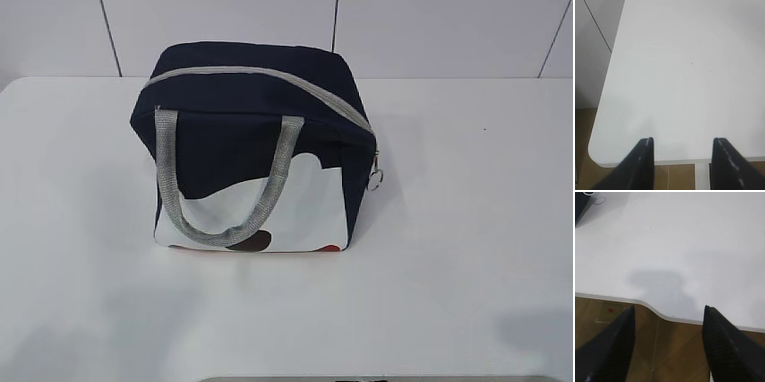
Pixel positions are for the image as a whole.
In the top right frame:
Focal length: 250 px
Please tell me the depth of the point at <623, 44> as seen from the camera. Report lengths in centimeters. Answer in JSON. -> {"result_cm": 50.8}
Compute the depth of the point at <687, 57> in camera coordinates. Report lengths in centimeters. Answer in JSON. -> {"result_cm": 45.7}
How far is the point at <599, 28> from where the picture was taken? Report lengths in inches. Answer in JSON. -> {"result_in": 36.2}
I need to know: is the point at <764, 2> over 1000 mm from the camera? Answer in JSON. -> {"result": false}
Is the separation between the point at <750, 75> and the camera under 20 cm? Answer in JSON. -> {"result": false}
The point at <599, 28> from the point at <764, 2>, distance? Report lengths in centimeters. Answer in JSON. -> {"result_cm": 61.5}
